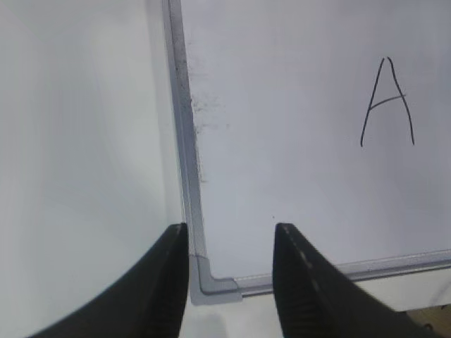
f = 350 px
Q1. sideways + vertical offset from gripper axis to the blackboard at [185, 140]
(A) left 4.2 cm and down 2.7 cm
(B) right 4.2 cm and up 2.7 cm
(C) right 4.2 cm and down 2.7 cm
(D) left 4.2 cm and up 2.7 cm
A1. (A) left 4.2 cm and down 2.7 cm

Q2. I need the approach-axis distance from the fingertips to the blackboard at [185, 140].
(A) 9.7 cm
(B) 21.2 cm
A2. (B) 21.2 cm

